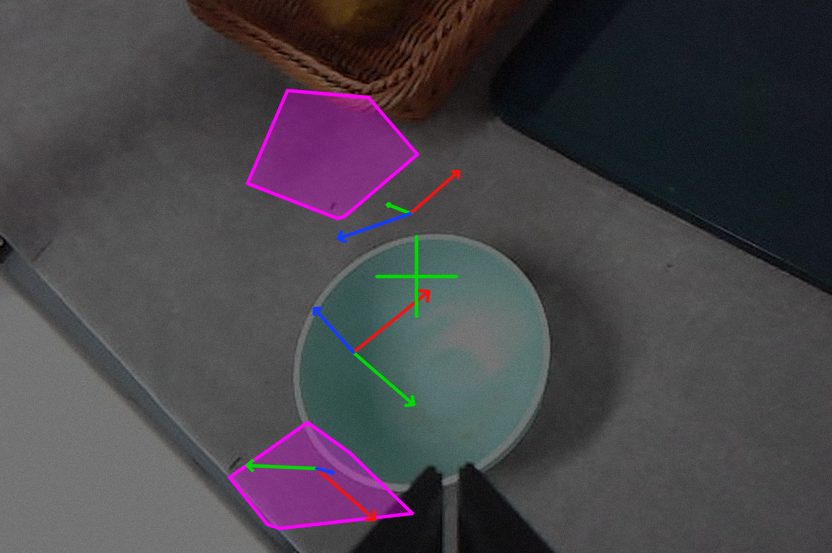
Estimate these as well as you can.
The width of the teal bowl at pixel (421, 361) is 118 millimeters.
